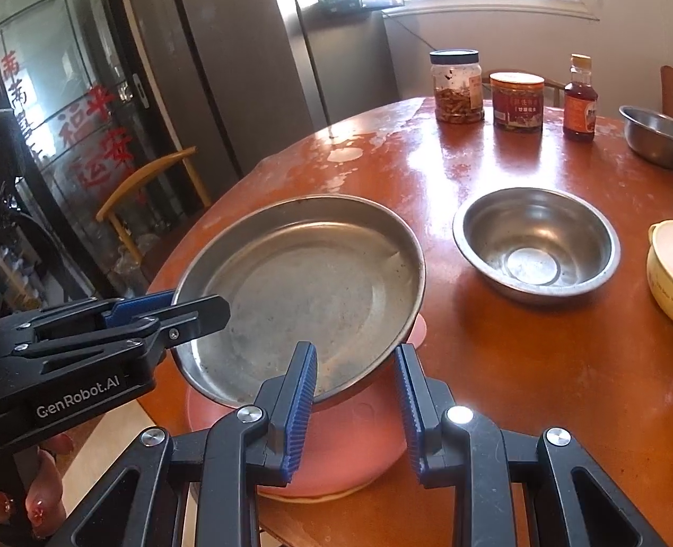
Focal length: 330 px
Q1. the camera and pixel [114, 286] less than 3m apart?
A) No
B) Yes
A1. B)

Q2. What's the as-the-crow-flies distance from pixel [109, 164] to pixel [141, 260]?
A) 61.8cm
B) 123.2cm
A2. A)

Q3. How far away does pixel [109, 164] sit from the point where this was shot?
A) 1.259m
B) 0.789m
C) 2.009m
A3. A)

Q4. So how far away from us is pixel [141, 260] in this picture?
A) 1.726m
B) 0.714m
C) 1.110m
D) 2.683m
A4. C)

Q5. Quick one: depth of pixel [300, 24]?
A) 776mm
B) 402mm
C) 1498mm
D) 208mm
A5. A)

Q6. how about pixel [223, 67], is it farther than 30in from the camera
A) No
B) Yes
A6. B)

